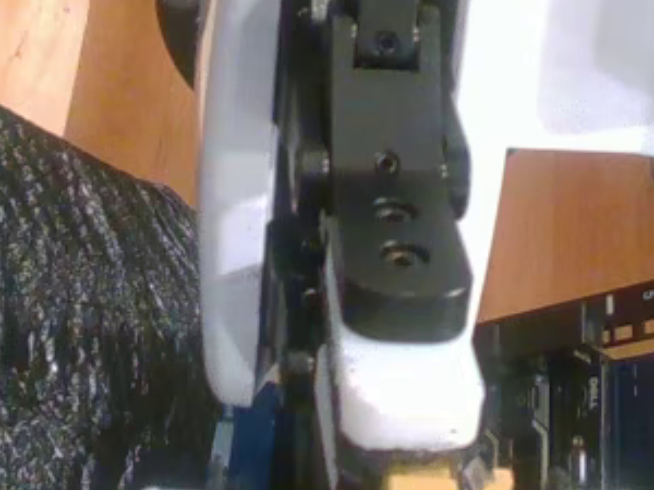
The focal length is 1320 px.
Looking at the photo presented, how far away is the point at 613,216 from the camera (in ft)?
8.759

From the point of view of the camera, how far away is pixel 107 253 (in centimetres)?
62.5

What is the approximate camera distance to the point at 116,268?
2.056ft

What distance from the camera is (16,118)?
607 mm

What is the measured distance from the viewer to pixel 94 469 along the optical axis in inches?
23.65

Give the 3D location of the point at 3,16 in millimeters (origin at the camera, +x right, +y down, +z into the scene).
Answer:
(-175, -124, 731)

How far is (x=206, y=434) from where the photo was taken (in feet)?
2.145

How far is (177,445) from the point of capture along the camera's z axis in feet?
2.096

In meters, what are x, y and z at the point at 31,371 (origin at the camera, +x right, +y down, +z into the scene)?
(-0.127, 0.055, 0.584)

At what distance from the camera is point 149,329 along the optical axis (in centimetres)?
63.5

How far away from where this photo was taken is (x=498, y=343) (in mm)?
653

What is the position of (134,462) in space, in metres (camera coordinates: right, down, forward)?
(-0.088, 0.100, 0.617)
